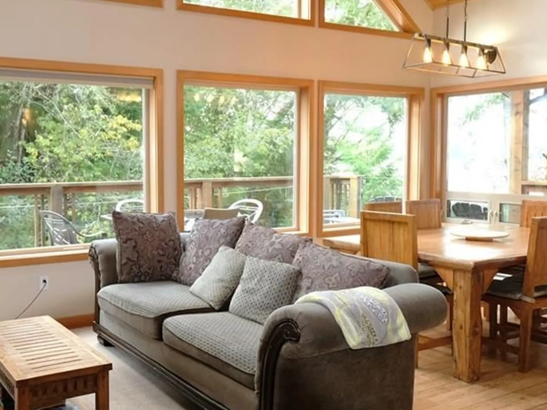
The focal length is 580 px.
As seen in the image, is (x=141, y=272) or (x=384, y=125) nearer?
(x=141, y=272)

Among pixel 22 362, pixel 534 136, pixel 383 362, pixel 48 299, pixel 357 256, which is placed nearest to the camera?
pixel 22 362

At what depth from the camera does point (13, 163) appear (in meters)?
4.09

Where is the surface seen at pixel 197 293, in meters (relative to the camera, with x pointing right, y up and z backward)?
(-0.48, -0.52, -3.49)

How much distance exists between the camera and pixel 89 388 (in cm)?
248

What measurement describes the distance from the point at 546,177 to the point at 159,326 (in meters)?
4.38

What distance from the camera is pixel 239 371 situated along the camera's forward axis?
268 cm

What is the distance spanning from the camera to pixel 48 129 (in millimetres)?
4244

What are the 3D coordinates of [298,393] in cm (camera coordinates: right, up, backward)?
(7, -79, -259)

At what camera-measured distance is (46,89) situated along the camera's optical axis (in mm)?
4192

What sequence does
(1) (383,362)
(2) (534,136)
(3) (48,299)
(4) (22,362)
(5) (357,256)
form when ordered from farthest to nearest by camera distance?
(2) (534,136), (3) (48,299), (5) (357,256), (1) (383,362), (4) (22,362)

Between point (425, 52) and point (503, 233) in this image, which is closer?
point (425, 52)

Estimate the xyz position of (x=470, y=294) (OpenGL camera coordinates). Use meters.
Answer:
(1.08, -0.51, -3.81)

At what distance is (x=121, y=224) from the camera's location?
3.86 metres

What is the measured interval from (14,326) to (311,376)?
1.54 metres

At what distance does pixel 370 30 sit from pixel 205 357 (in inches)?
177

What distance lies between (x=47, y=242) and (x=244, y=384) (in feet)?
7.85

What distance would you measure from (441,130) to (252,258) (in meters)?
4.26

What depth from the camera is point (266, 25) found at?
5.43 meters

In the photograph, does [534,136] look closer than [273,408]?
No

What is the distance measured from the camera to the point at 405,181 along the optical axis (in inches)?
273

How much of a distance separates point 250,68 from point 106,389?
3556 mm

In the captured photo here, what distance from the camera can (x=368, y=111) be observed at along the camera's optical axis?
6556mm
